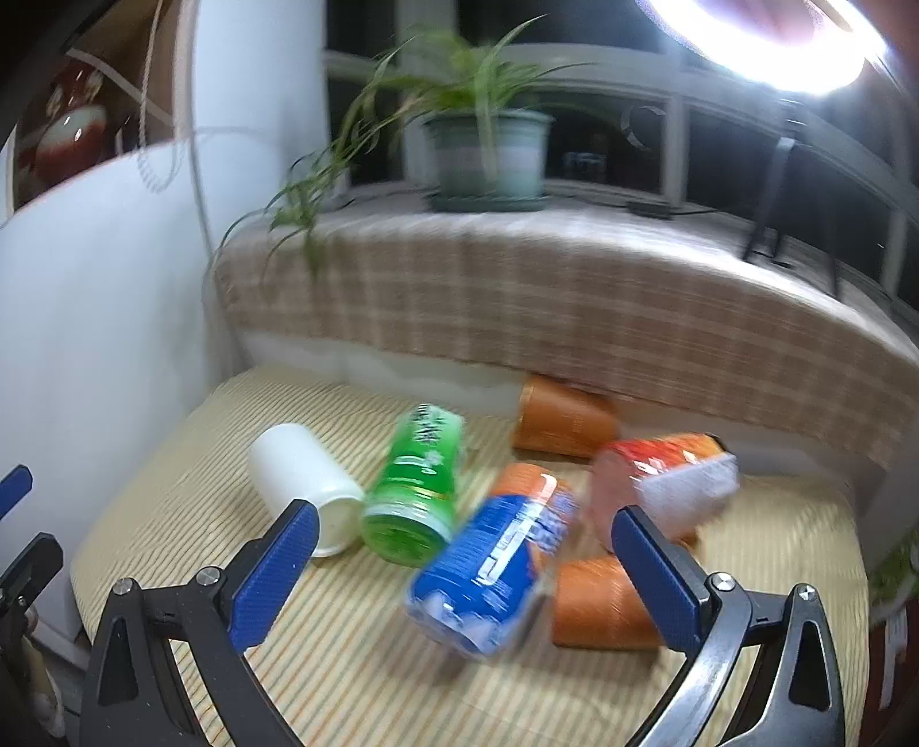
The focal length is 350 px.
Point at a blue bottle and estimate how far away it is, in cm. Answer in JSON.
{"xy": [494, 575], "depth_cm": 17.6}
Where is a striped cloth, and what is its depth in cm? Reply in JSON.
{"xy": [356, 661], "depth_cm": 18.0}
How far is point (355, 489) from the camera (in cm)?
24.1
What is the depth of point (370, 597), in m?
0.221
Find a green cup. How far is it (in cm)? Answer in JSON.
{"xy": [417, 489], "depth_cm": 22.7}
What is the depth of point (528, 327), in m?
0.300
